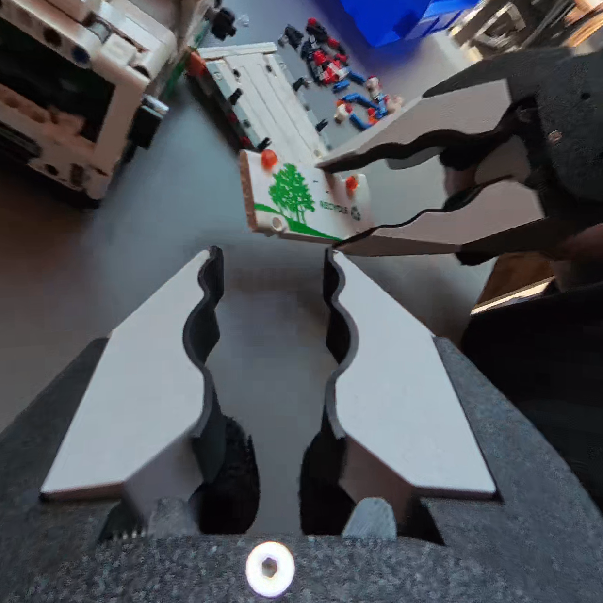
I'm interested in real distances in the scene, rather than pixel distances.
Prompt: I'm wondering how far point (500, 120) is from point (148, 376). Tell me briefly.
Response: approx 20.8 cm

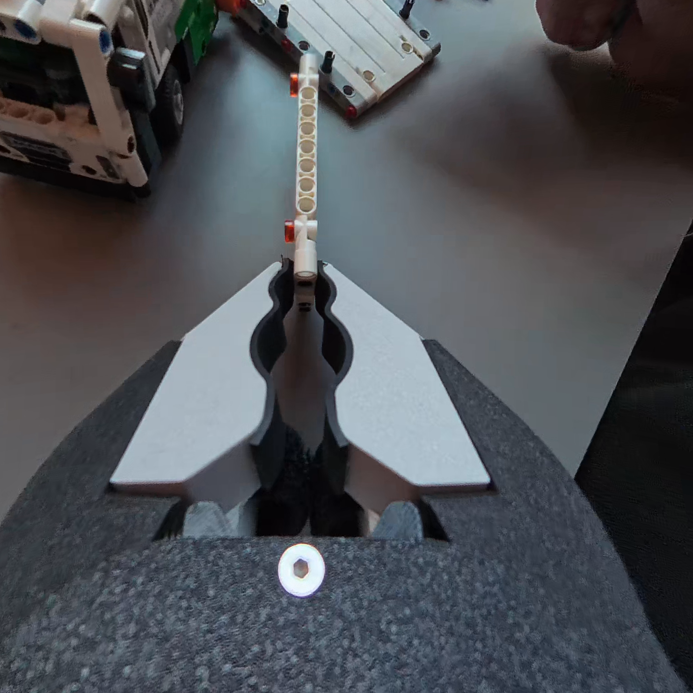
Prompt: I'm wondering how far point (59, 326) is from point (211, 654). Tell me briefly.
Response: approx 13.9 cm

